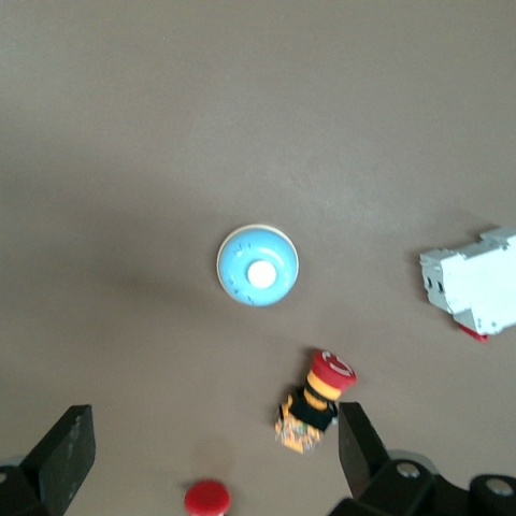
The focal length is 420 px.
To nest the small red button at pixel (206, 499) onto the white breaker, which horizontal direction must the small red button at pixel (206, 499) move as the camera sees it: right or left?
Right
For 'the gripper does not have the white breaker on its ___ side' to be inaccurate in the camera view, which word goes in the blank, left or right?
Right
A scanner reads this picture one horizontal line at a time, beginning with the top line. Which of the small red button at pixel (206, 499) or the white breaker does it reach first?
The white breaker
